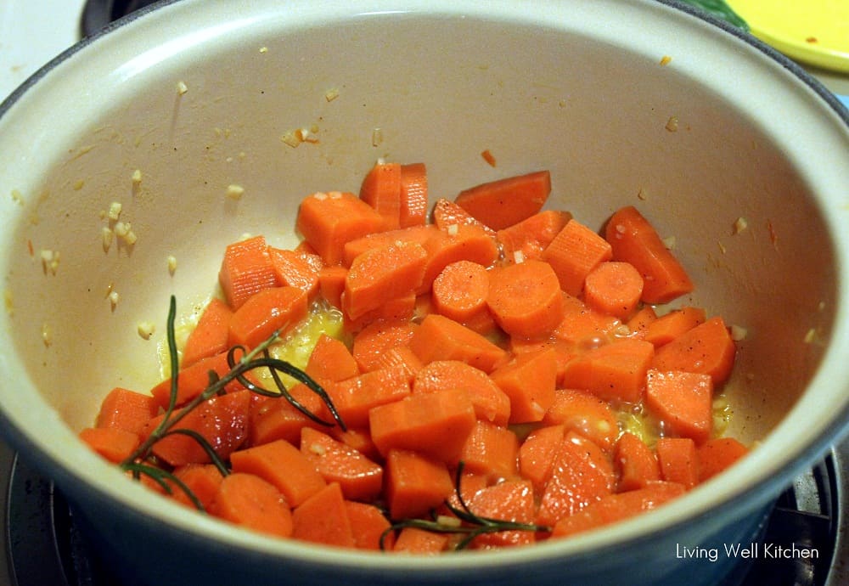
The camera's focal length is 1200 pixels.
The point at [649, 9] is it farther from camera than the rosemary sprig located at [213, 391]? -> Yes
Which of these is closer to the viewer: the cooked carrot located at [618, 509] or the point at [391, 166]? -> The cooked carrot located at [618, 509]
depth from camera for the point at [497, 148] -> Approx. 421 millimetres
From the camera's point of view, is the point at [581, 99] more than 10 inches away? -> Yes
